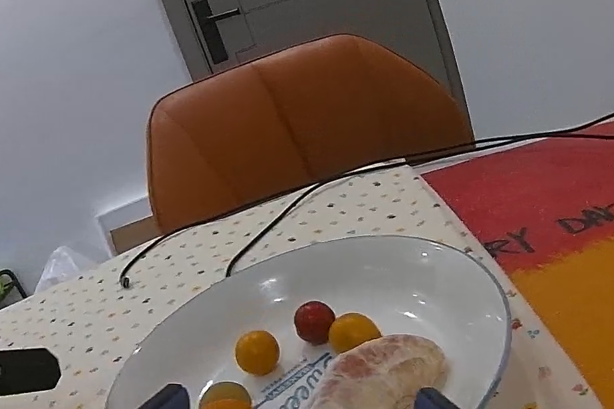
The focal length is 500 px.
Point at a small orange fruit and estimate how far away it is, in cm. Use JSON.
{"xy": [256, 351], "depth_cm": 25.8}
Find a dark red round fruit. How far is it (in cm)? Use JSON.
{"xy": [312, 317], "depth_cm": 26.9}
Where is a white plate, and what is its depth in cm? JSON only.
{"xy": [412, 284], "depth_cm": 26.6}
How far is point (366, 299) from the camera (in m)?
0.284
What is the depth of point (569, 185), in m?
0.355
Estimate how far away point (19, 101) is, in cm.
149.5
